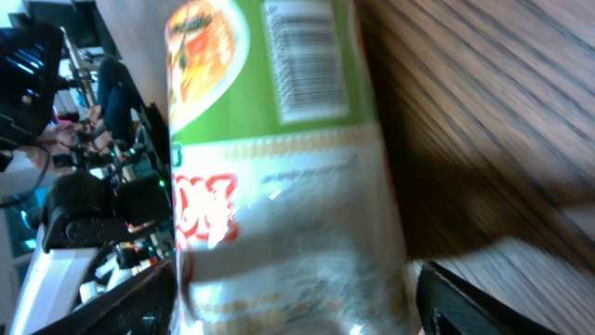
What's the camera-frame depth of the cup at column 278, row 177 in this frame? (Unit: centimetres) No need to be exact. 9
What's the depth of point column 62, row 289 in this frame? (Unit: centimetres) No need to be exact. 39
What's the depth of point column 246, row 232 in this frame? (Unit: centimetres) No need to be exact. 9
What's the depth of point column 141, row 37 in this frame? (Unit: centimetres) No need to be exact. 43
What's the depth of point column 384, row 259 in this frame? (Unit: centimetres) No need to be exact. 9
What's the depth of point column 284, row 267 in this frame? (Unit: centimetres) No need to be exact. 9
